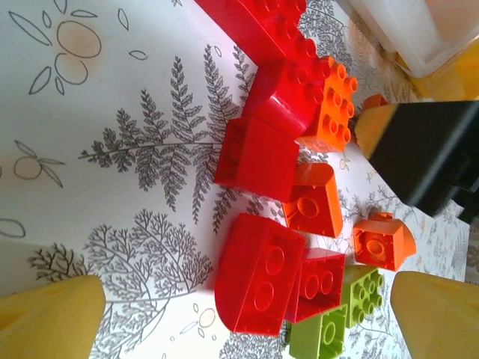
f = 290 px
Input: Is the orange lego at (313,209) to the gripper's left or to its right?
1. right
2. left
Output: 1.
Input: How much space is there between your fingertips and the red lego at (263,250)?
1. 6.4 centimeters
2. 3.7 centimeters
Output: 2.
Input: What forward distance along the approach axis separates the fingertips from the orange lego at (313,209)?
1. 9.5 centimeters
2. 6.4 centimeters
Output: 2.
